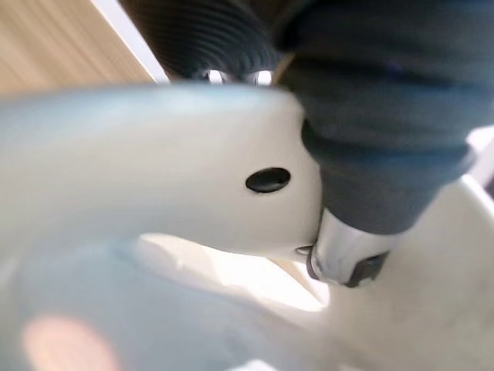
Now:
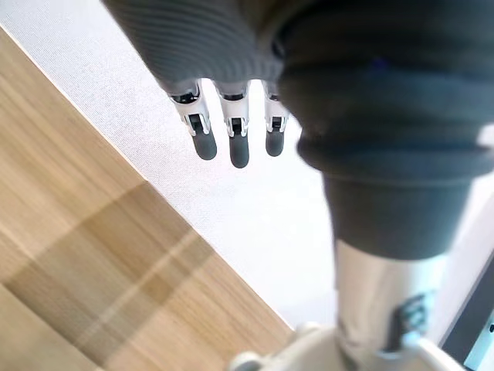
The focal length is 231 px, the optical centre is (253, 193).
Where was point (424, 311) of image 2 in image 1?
moved
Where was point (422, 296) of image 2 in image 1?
moved
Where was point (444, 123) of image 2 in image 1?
on the gripper
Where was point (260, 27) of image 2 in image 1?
on the gripper
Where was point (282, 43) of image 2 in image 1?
on the gripper
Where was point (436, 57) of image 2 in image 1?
on the gripper
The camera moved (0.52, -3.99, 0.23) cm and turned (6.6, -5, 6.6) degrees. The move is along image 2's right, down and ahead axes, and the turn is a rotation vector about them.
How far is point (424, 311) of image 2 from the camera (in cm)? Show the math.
Same point in image 1: it moved, so can't triangulate
Depth ≈ 8.1 cm
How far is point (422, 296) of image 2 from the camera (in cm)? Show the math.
Same point in image 1: it moved, so can't triangulate
Depth ≈ 7.4 cm
